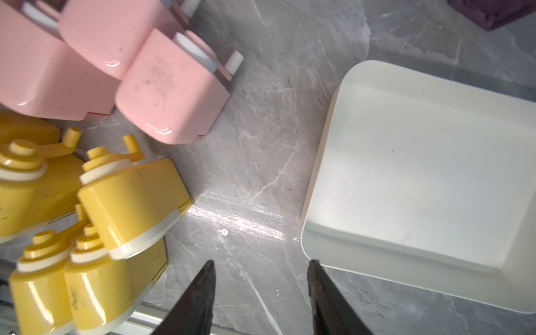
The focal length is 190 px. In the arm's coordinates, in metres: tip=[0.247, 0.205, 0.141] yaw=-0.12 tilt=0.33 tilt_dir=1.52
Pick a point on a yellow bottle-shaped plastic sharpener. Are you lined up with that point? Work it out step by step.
Yellow bottle-shaped plastic sharpener: pixel (134, 200)
Going straight down, the gripper lands at: (266, 194)
Gap right in the picture ≈ -0.106 m
Gap up in the picture ≈ 0.015 m, after correcting for the viewing angle (in raw pixels, the point is below the landing spot)
Picture right, in the arm's axes = (cos(yaw), sin(yaw)) = (cos(-0.12), sin(-0.12)) = (0.993, -0.120)
Picture up, in the arm's axes = (-sin(yaw), cos(yaw)) = (0.120, 0.993)
Move = gap right * picture right + gap up * picture up = -0.106 * (0.993, -0.120) + 0.015 * (0.120, 0.993) = (-0.103, 0.028) m
Target = tip + move = (0.247, 0.205) + (-0.103, 0.028) = (0.144, 0.233) m
Length of the move = sqrt((-0.103)^2 + 0.028^2) = 0.107 m
Lined up (within 0.02 m)? 0.107 >= 0.02, so no
